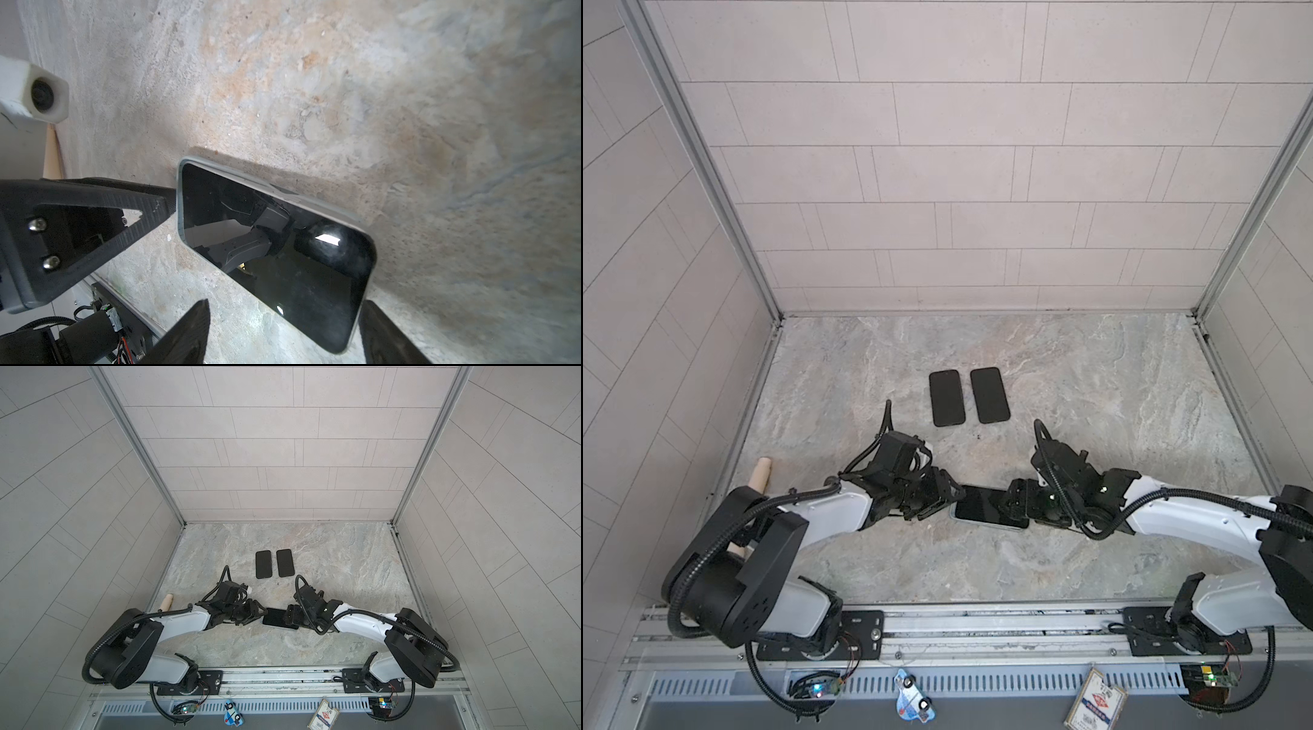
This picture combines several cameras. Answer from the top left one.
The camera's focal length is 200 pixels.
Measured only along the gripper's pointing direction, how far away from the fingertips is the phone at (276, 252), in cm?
3.8 cm.
